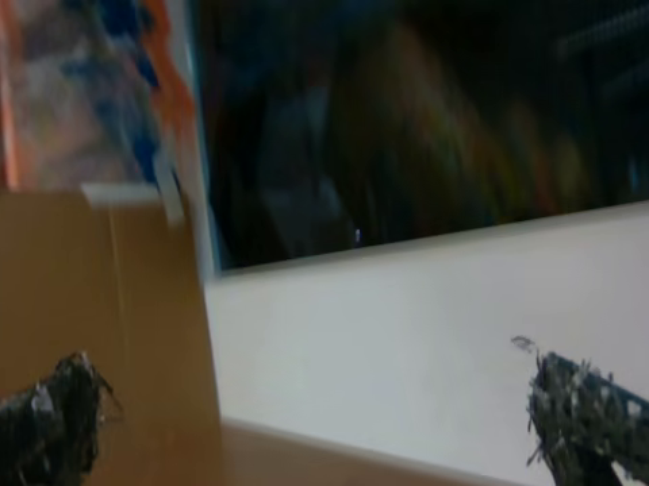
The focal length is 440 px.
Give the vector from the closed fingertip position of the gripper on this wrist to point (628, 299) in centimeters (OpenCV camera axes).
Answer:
(37.8, 3.5, 45.8)

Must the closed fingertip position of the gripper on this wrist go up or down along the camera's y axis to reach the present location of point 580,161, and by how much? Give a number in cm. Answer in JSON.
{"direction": "up", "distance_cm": 15.2}

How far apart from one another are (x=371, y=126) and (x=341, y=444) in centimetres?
63.9

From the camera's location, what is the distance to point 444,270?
71.1cm

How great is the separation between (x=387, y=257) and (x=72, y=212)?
0.712 meters

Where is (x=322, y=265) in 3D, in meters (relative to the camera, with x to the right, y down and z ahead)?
(-0.005, 0.045, 0.896)

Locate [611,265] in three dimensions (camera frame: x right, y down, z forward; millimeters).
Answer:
(360, 28, 563)

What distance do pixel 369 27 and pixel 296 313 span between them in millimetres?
609

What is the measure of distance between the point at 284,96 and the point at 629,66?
674 mm

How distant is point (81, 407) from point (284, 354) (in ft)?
2.984

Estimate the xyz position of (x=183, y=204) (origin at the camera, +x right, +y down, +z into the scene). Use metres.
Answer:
(-0.385, -0.105, 1.177)

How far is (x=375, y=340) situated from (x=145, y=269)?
609 millimetres

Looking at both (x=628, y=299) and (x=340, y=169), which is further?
(x=340, y=169)

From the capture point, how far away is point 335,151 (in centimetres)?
94.2

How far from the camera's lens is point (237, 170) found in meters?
1.156

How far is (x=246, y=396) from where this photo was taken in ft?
3.514

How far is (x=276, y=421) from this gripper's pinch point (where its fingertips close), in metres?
0.987

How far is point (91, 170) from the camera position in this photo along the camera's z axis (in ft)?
3.385

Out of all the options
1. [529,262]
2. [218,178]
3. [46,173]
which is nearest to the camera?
[529,262]

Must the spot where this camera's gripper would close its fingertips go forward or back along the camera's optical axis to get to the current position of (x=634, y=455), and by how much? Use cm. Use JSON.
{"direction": "back", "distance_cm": 2.9}

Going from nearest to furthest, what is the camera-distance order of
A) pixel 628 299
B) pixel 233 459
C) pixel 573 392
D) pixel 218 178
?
pixel 573 392, pixel 628 299, pixel 233 459, pixel 218 178

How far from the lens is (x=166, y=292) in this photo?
3.618 feet

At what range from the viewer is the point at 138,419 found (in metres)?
1.001

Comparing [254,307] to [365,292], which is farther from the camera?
[254,307]

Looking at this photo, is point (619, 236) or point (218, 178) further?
point (218, 178)

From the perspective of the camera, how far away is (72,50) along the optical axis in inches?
41.37

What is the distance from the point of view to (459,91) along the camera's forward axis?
0.768m
